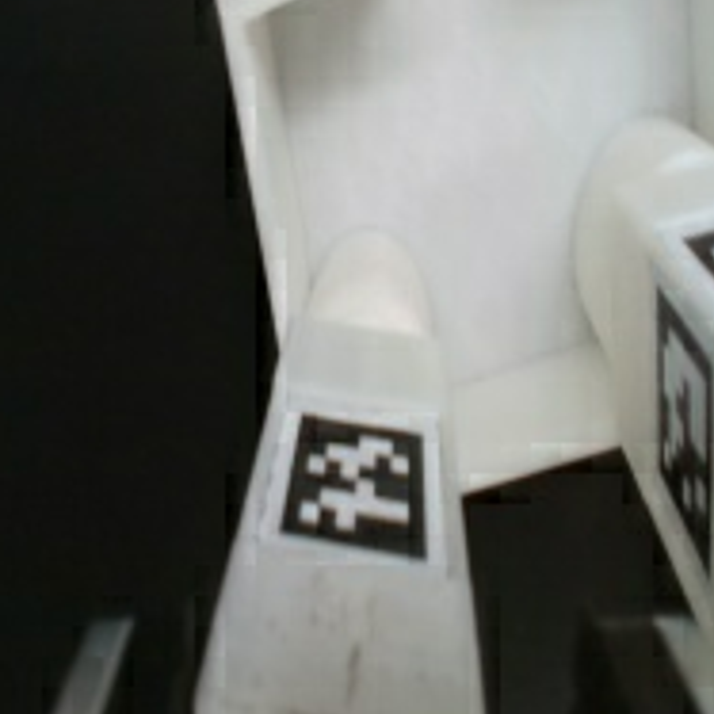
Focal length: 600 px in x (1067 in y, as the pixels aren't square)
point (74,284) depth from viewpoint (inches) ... 6.4
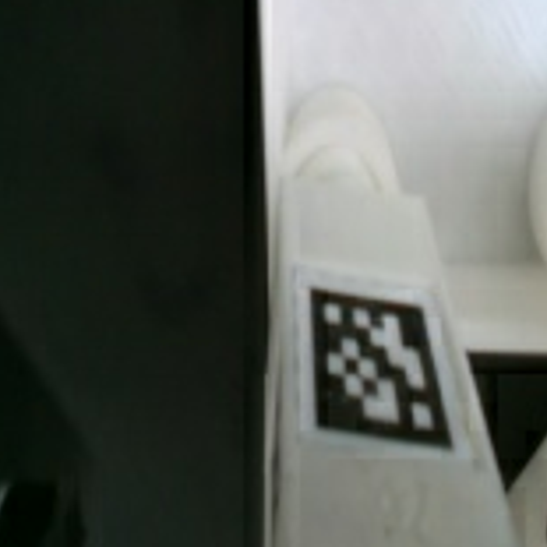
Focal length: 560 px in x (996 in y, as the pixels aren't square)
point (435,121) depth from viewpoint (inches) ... 5.8
